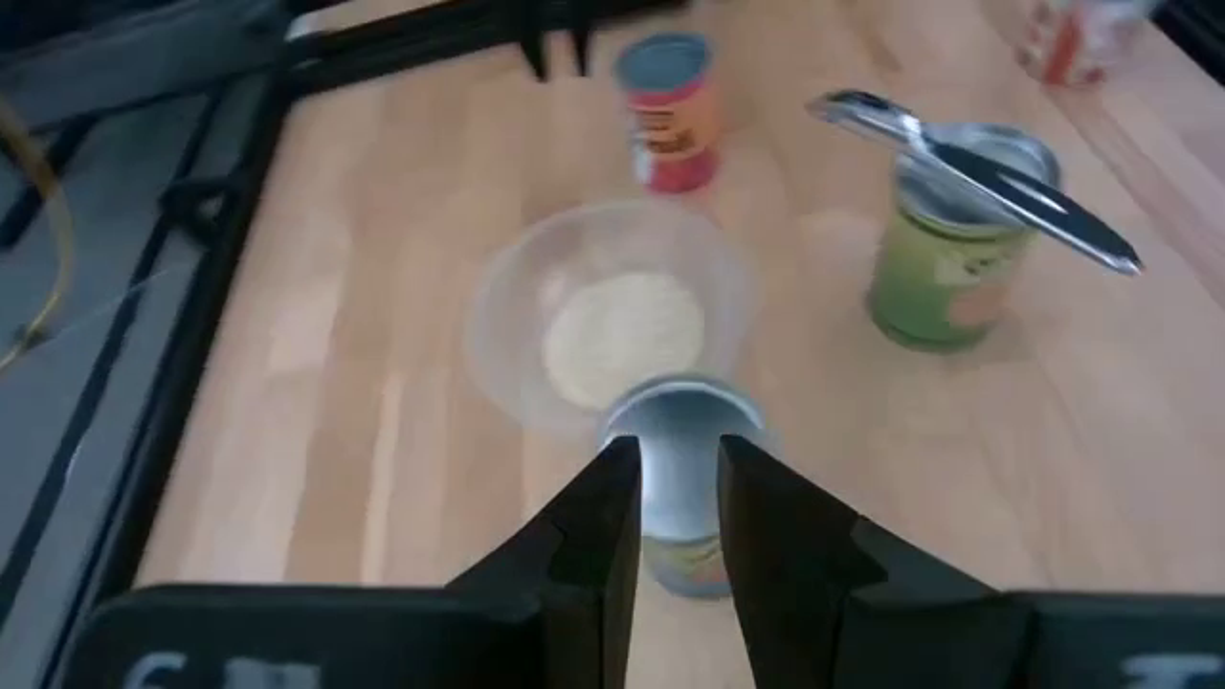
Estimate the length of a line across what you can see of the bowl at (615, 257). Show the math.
Actual size ≈ 15.8 cm
Opposite edges: (470, 365), (738, 256)
Size in the image = sqrt((738 - 470)^2 + (365 - 256)^2) = 289 px
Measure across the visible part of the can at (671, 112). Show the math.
Actual size ≈ 5.4 cm
Opposite edges: (632, 116), (714, 108)
Size in the image = sqrt((714 - 632)^2 + (116 - 108)^2) = 82 px
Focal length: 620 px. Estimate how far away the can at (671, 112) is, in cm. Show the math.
Distance from the camera = focal length * actual size / size in the image = 620 * 5.4 / 82 = 40.8 cm
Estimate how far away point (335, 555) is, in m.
0.35
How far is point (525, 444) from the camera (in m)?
0.36
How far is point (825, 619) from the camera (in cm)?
6.2
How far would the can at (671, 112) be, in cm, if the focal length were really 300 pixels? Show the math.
Distance from the camera = focal length * actual size / size in the image = 300 * 5.4 / 82 = 19.8 cm
